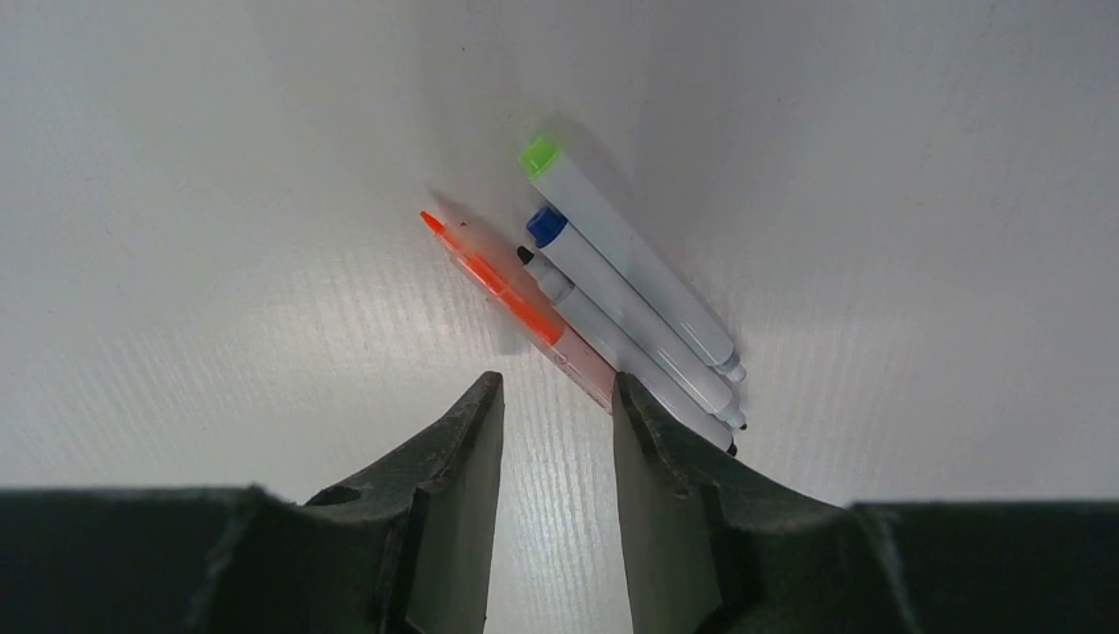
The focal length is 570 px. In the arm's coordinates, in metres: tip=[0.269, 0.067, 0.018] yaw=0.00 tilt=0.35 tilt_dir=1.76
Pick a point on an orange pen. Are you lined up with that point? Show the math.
Orange pen: at (487, 258)
Spot straight below the gripper: (560, 364)
Error right in the picture ≈ -0.019 m
Error up in the picture ≈ 0.031 m
Picture right, in the arm's axes = (cos(yaw), sin(yaw)) = (cos(0.00), sin(0.00)) = (1.000, 0.000)
Picture up, in the arm's axes = (-sin(yaw), cos(yaw)) = (0.000, 1.000)
Move = error right * picture right + error up * picture up = -0.019 * (1.000, 0.000) + 0.031 * (0.000, 1.000) = (-0.019, 0.031) m
New position = tip + move = (0.269, 0.067) + (-0.019, 0.031) = (0.250, 0.098) m
Distance to move = sqrt((-0.019)^2 + 0.031^2) = 0.036 m
Lined up (within 0.02 m)? 0.036 >= 0.02, so no
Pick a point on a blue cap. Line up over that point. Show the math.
Blue cap: at (545, 225)
Spot straight below the gripper: (560, 364)
Error right in the picture ≈ -0.004 m
Error up in the picture ≈ 0.042 m
Picture right, in the arm's axes = (cos(yaw), sin(yaw)) = (cos(0.00), sin(0.00)) = (1.000, 0.000)
Picture up, in the arm's axes = (-sin(yaw), cos(yaw)) = (0.000, 1.000)
Move = error right * picture right + error up * picture up = -0.004 * (1.000, 0.000) + 0.042 * (0.000, 1.000) = (-0.004, 0.042) m
New position = tip + move = (0.269, 0.067) + (-0.004, 0.042) = (0.265, 0.109) m
Distance to move = sqrt((-0.004)^2 + 0.042^2) = 0.042 m
Lined up before the move (within 0.02 m)? 0.042 >= 0.02, so no
